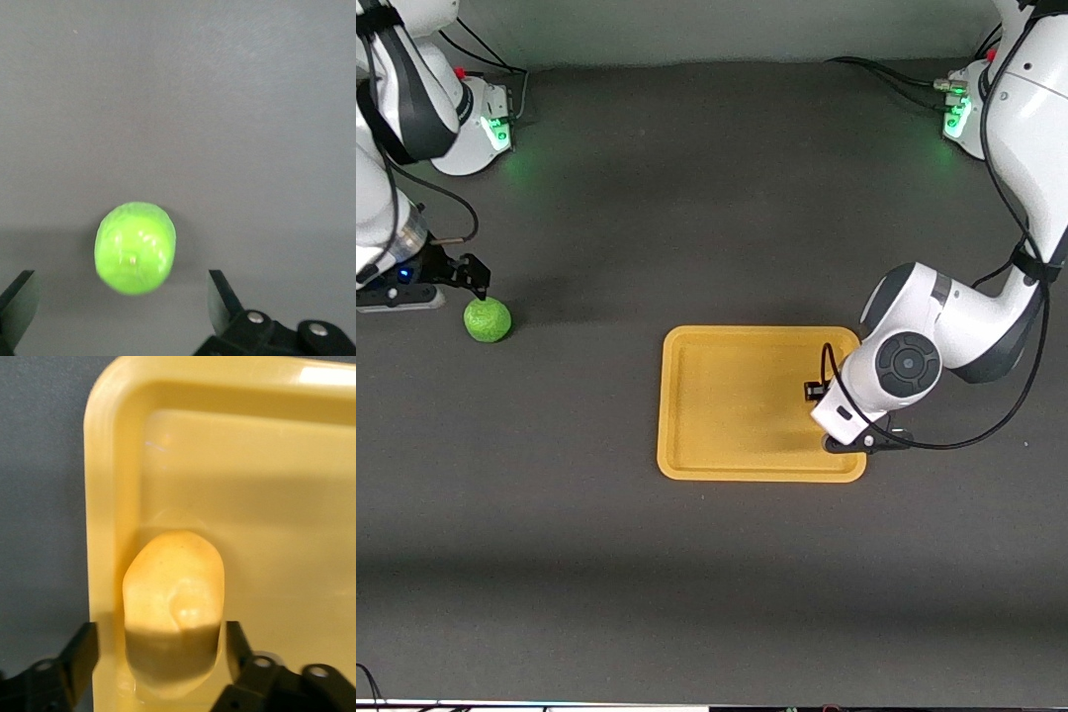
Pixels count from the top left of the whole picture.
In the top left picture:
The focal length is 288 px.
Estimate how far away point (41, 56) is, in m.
0.28
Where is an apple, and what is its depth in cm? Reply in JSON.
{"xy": [136, 248], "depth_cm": 22.9}
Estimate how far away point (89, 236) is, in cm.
29.6
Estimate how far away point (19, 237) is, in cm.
29.9
